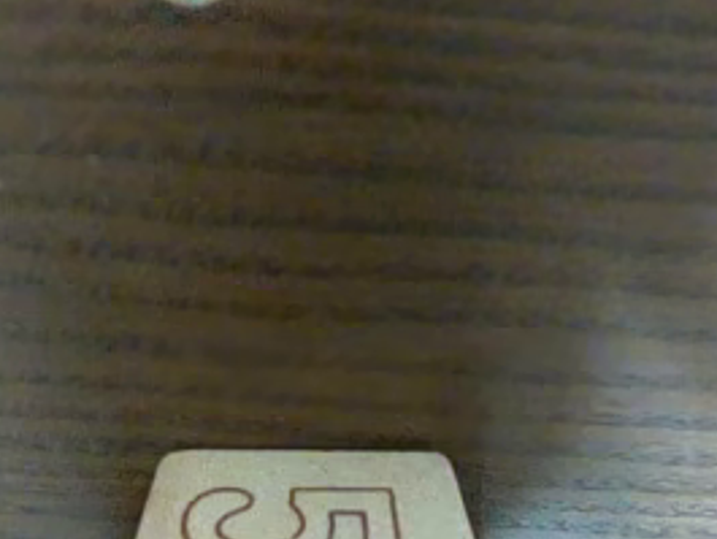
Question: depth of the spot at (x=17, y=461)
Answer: 8.9cm

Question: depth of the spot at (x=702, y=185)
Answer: 8.7cm

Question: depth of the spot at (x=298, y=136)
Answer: 8.2cm

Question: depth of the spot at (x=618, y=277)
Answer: 8.9cm

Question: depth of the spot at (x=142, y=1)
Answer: 7.6cm

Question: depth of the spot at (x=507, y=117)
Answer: 8.3cm

